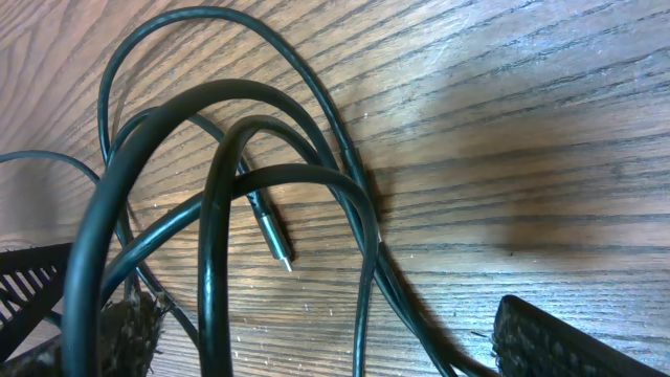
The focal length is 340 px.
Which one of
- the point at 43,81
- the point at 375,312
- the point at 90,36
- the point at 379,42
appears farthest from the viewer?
the point at 43,81

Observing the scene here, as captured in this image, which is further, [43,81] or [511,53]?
[43,81]

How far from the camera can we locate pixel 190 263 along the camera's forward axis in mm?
188

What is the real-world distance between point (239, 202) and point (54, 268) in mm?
136

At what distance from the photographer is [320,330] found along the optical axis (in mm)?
157

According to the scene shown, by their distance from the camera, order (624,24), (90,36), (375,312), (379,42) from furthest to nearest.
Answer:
(90,36), (375,312), (379,42), (624,24)

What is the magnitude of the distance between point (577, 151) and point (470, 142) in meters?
0.030

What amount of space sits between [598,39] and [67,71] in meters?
0.260

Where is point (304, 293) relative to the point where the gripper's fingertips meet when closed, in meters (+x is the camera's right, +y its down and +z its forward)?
(-0.013, 0.015, 0.062)

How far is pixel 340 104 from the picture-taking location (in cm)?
13.0

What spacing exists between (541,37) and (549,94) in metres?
0.017

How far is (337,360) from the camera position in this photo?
0.514 feet

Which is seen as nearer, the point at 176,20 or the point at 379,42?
the point at 379,42

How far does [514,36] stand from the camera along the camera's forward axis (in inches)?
3.98

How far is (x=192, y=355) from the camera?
20.6 cm

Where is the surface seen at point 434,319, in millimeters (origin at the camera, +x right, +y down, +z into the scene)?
(40, 52, 131)

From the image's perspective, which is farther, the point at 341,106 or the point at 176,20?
the point at 176,20

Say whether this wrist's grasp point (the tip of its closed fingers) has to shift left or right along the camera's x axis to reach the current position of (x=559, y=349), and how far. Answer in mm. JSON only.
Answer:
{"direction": "right", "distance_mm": 48}

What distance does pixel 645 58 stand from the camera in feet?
0.294

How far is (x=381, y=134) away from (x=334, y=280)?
0.066 metres

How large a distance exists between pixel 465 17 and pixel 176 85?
132 mm

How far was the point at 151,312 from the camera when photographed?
90 mm

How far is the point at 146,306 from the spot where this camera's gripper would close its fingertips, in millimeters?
49

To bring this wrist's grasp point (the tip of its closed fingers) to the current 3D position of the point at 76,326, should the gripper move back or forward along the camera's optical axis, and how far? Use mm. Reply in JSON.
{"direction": "back", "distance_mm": 41}

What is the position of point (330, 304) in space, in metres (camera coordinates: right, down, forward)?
(-0.001, 0.052, 0.152)

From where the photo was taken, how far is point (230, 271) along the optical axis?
17.6 centimetres

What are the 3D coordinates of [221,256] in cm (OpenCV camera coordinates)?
(-2.1, 1.3, 6.3)
